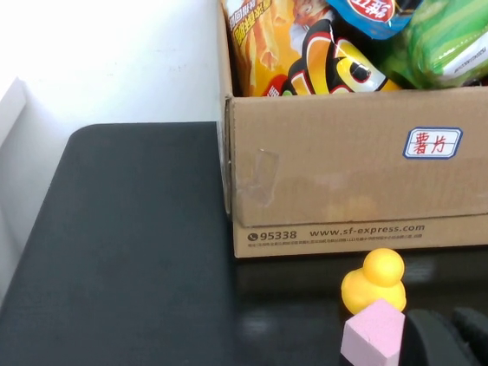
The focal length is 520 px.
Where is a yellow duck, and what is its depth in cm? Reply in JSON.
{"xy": [376, 281], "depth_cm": 38.9}
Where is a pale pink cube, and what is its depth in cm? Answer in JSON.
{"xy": [373, 334], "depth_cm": 34.6}
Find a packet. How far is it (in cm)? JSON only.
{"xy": [288, 51], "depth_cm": 39.1}
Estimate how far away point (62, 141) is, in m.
0.639
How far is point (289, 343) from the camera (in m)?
0.385
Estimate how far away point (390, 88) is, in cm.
37.4
